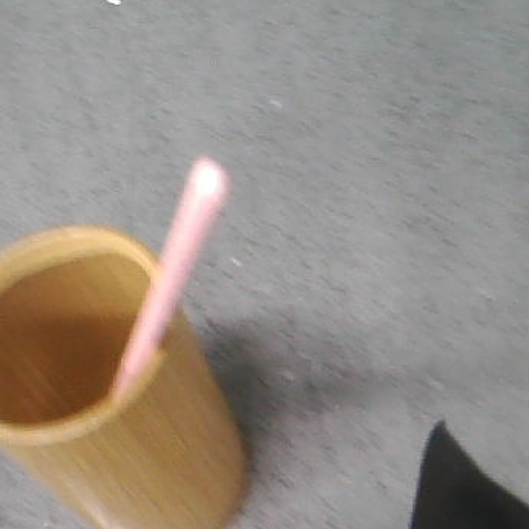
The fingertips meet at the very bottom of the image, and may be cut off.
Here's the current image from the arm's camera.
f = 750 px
Lateral offset, tool tip to the pale pink chopstick at x=167, y=275? Answer in inches. 0.3 inches to the left.
Forward distance along the gripper's axis, fingertips to the pale pink chopstick at x=167, y=275? Answer in inches. About 3.5 inches.
Up or down, and how much, to bring the fingers in line with the pale pink chopstick at x=167, y=275 in the wrist camera picture? Answer in inches. 0.4 inches up.
